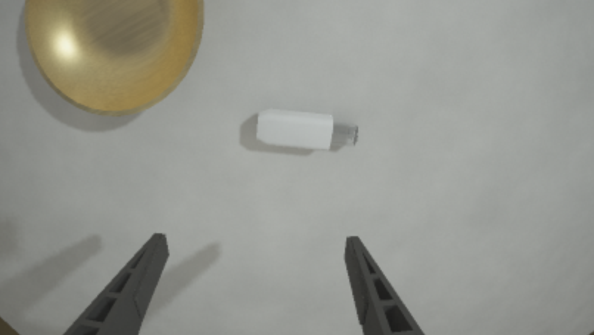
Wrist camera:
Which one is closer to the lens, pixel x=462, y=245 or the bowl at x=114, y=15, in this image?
the bowl at x=114, y=15
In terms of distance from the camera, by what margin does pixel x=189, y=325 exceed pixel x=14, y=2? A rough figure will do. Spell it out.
five inches
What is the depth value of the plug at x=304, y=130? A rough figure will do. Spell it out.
eight inches
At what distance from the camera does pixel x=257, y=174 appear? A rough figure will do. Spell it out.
nine inches
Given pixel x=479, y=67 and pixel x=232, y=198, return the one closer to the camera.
pixel x=479, y=67
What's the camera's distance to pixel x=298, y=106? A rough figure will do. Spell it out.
eight inches
